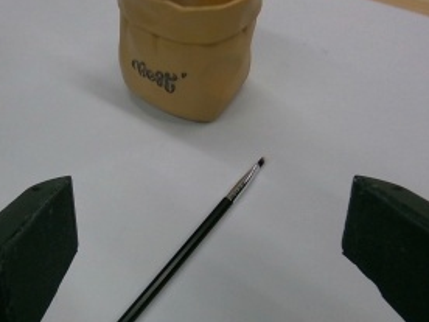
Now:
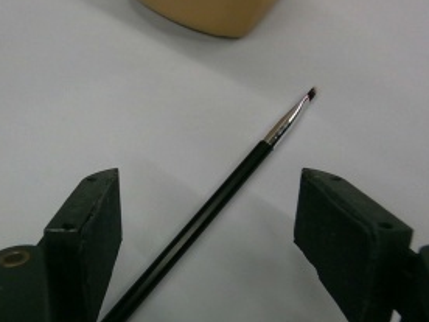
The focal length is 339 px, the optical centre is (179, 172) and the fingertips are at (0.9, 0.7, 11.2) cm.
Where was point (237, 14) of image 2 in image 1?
[206, 105]
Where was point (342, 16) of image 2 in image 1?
[287, 103]
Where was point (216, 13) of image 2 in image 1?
[192, 104]
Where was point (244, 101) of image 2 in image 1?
[213, 169]
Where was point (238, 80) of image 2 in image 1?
[209, 153]
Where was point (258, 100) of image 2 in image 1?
[223, 168]
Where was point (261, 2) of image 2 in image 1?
[224, 98]
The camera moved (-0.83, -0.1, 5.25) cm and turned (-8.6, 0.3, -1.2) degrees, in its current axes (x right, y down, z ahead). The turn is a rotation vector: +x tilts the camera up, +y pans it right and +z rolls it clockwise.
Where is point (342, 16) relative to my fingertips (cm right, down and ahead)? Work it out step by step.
In image 1: (287, 103)
Lens distortion: small
Corrected for the turn = (287, 103) rotated by (8.6, -0.3, 1.2) degrees = (292, 50)
Disparity in x = 292 − 342 = -50 px
Pixels from centre = 292 − 179 = 113 px
Depth = (focal length × move right − pixels from centre × move ahead) / disparity = (339 × (-0.83) − 113 × 5.25) / (-50) = (-281.37 − 593.25) / (-50) = -874.62 / (-50) = 17.5 cm
Right of the camera = (x − centre x) × depth / focal length = (342 − 179) × 17.5 / 339 = 8.4 cm
Down from the camera = (y − centre y) × depth / focal length = (16 − 172) × 17.5 / 339 = -8.1 cm
Offset = (right, down, depth) − fingertips = (8.4, -8.1, 17.5) − (0.9, 0.7, 11.2) = (7.5, -8.8, 6.3) cm
Would closing now pinch that exact spot? no
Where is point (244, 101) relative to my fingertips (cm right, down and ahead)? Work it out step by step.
In image 1: (213, 169)
Lens distortion: small
Corrected for the turn = (213, 169) rotated by (8.6, -0.3, 1.2) degrees = (212, 118)
Disparity in x = 212 − 244 = -32 px
Pixels from centre = 212 − 179 = 33 px
Depth = (focal length × move right − pixels from centre × move ahead) / disparity = (339 × (-0.83) − 33 × 5.25) / (-32) = (-281.37 − 173.25) / (-32) = -454.62 / (-32) = 14.2 cm
Right of the camera = (x − centre x) × depth / focal length = (244 − 179) × 14.2 / 339 = 2.7 cm
Down from the camera = (y − centre y) × depth / focal length = (101 − 172) × 14.2 / 339 = -3.0 cm
Offset = (right, down, depth) − fingertips = (2.7, -3.0, 14.2) − (0.9, 0.7, 11.2) = (1.8, -3.7, 3.0) cm
Would closing now pinch that exact spot? no
